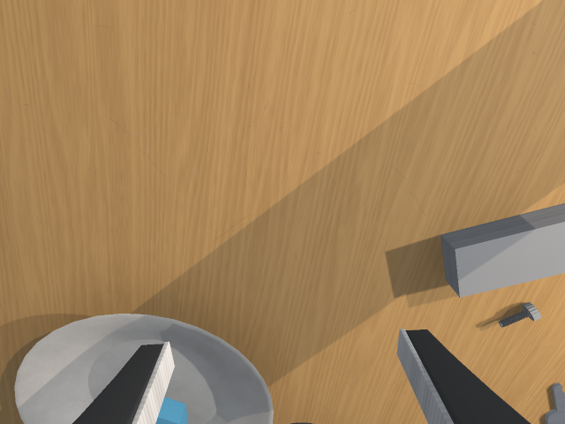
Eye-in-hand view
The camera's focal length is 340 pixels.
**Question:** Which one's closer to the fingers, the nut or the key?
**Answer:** Go with the nut.

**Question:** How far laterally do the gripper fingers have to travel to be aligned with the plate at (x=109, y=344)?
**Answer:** Probably 12.1 centimeters to the left.

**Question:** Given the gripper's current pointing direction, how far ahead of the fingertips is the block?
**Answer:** Approx. 9.8 centimeters.

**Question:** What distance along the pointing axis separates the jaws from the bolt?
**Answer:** 11.0 centimeters more.

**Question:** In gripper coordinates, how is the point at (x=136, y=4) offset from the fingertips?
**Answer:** 6.9 centimeters to the left, 10.6 centimeters up and 11.8 centimeters forward, gripper frame.

